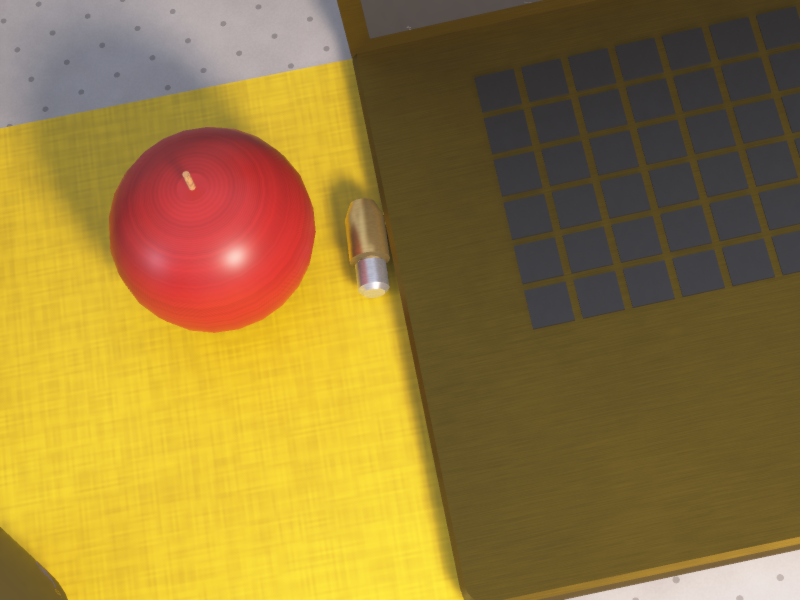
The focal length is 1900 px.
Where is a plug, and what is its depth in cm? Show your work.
Location: (368, 247)
Opposite edges: (361, 199), (375, 297)
Apparent size = √((375 - 361)² + (297 - 199)²) = 99 px
Actual size ≈ 4.0 cm
Depth = focal length × actual size / apparent size = 1900 × 4.0 / 99 = 76.8 cm
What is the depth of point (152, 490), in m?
0.71
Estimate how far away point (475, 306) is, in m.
0.72
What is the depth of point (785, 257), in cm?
70.9
